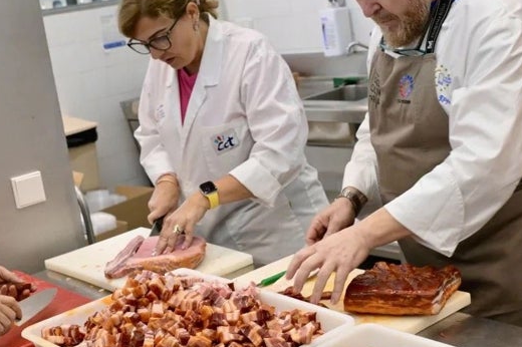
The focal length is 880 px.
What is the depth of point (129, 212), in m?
5.215
